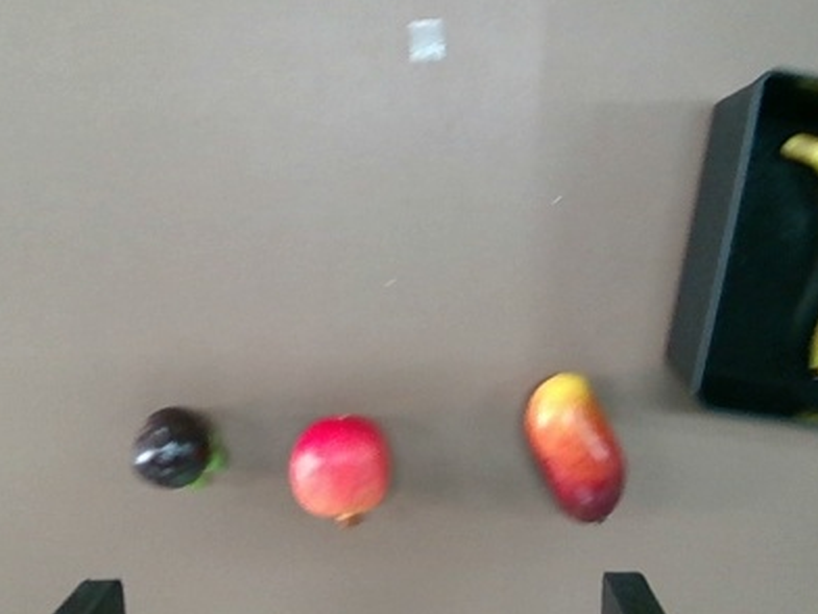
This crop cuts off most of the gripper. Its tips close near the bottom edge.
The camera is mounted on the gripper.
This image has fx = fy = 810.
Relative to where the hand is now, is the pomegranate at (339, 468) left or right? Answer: Left, that's it.
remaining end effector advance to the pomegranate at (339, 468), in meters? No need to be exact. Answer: 0.43 m.
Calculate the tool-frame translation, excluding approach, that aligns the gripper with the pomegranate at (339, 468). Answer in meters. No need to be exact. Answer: You'd move 0.05 m left and 0.11 m down.
